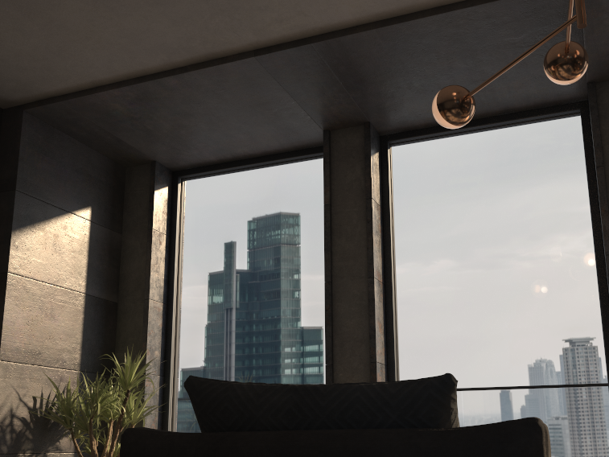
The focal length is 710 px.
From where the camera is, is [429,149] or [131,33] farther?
[429,149]

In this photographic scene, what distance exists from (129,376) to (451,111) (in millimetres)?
3031

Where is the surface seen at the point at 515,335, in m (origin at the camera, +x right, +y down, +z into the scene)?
(1.45, 0.74, 4.84)

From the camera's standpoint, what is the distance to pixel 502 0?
3.96 metres

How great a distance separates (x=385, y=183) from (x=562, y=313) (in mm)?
1623

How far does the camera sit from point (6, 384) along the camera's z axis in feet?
15.4

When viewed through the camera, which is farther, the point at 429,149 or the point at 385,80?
the point at 429,149

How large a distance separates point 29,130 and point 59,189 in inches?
18.9

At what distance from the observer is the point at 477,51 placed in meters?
4.46

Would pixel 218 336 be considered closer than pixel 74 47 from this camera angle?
No

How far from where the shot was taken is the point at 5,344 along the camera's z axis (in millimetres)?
4750

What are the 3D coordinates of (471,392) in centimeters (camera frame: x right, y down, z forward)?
(115, 113, 485)

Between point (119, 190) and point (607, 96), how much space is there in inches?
153

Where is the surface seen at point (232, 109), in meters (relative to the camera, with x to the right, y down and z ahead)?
(-0.52, -0.85, 5.21)

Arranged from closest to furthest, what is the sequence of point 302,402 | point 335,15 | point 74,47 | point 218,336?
point 302,402
point 335,15
point 74,47
point 218,336

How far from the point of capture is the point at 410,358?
5084 mm

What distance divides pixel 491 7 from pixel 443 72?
718 millimetres

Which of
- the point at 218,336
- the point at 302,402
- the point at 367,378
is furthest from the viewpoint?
the point at 218,336

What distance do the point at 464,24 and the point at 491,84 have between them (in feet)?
2.55

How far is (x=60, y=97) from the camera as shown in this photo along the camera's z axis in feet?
16.7

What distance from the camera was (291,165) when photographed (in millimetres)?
5921

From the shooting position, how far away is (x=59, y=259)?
17.6 ft

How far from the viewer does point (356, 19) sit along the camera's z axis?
13.8 feet
